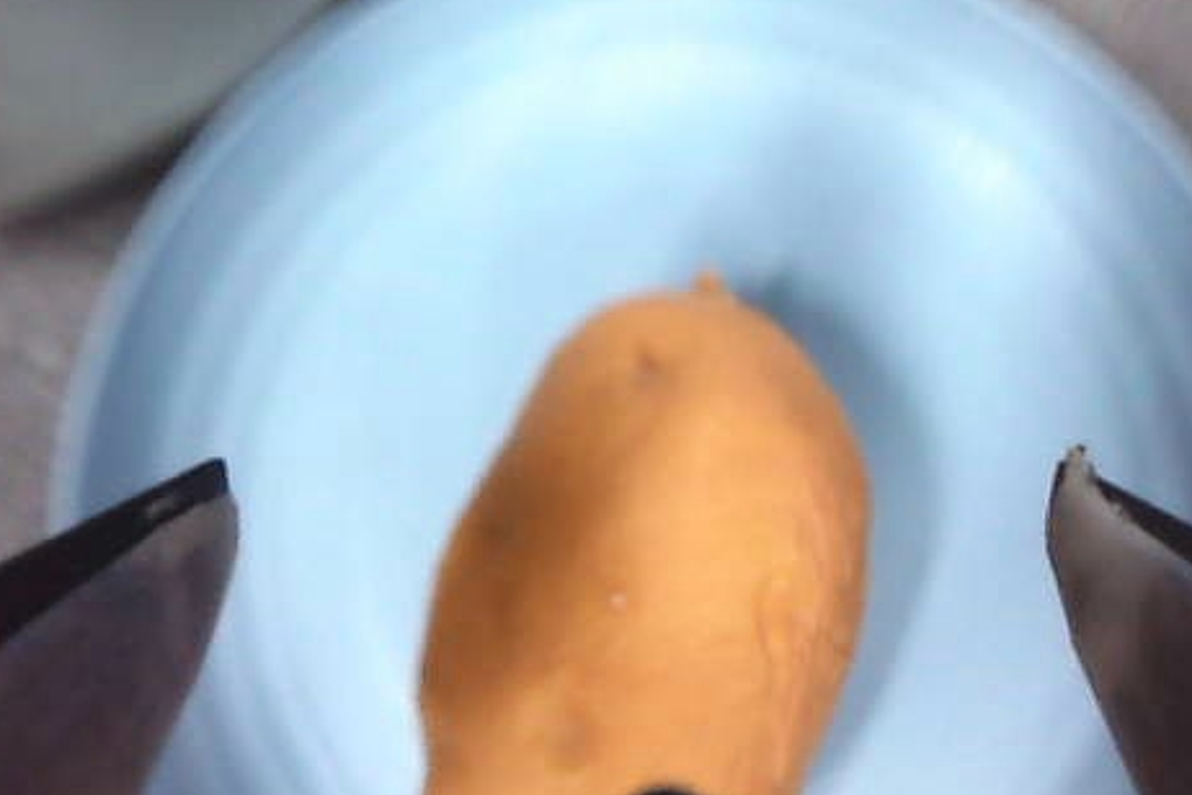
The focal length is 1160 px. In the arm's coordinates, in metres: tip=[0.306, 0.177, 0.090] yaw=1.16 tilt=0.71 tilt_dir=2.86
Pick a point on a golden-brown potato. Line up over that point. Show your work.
Golden-brown potato: at (656, 589)
Spot straight below the gripper: (659, 511)
Error right in the picture ≈ -0.001 m
Error up in the picture ≈ -0.010 m
Picture right, in the arm's axes = (cos(yaw), sin(yaw)) = (cos(1.16), sin(1.16)) = (0.399, 0.917)
Picture up, in the arm's axes = (-sin(yaw), cos(yaw)) = (-0.917, 0.399)
Move = error right · picture right + error up · picture up = -0.001 · (0.399, 0.917) + (-0.010) · (-0.917, 0.399) = (0.009, -0.005) m
Goal = tip + move = (0.306, 0.177) + (0.009, -0.005) = (0.315, 0.172) m
Length of the move = √(0.009² + (-0.005)²) = 0.010 m
Lined up before the move (within 0.02 m)? 0.010 < 0.02, so yes
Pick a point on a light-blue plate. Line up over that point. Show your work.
Light-blue plate: at (1015, 223)
Spot straight below the gripper: (659, 511)
Error right in the picture ≈ 0.058 m
Error up in the picture ≈ 0.056 m
Picture right, in the arm's axes = (cos(yaw), sin(yaw)) = (cos(1.16), sin(1.16)) = (0.399, 0.917)
Picture up, in the arm's axes = (-sin(yaw), cos(yaw)) = (-0.917, 0.399)
Move = error right · picture right + error up · picture up = 0.058 · (0.399, 0.917) + 0.056 · (-0.917, 0.399) = (-0.028, 0.076) m
Goal = tip + move = (0.306, 0.177) + (-0.028, 0.076) = (0.278, 0.253) m
Length of the move = √((-0.028)² + 0.076²) = 0.081 m
Lined up before the move (within 0.02 m)? 0.081 ≥ 0.02, so no
